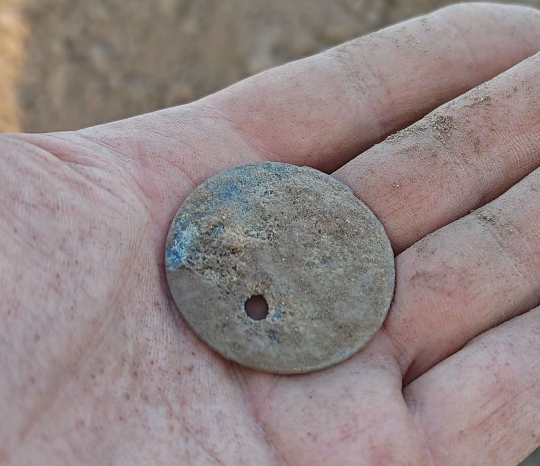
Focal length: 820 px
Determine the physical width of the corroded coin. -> Around 0.038 meters
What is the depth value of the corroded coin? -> Around 0.134 meters
